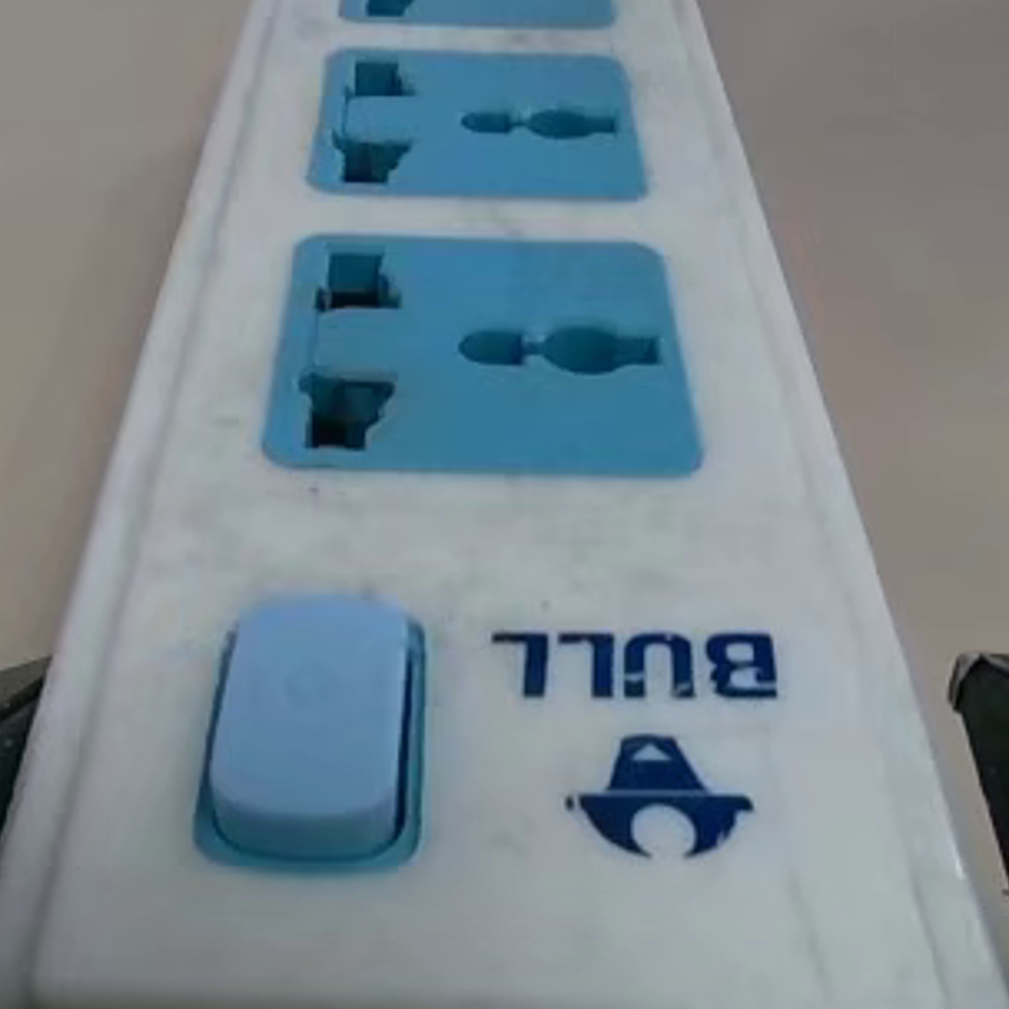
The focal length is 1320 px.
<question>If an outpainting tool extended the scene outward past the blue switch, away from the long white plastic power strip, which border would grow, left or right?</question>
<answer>left</answer>
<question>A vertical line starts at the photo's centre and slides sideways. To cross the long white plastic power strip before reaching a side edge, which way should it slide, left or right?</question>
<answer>right</answer>
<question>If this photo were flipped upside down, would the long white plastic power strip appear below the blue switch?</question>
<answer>no</answer>
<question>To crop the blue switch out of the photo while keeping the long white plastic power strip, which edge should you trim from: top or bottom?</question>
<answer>top</answer>
